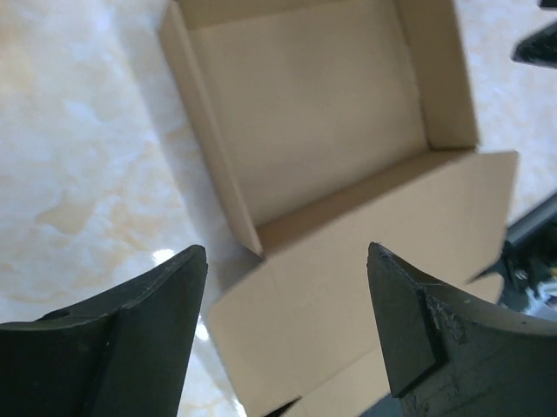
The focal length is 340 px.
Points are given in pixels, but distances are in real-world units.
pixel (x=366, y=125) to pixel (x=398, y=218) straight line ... 107 millimeters
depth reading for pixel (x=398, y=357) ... 108 millimeters
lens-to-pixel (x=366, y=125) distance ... 358 millimeters
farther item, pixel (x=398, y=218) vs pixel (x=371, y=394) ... pixel (x=371, y=394)
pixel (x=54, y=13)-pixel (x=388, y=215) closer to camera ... pixel (x=54, y=13)
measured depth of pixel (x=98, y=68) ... 254 millimeters
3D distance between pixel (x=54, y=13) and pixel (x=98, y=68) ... 43 millimeters
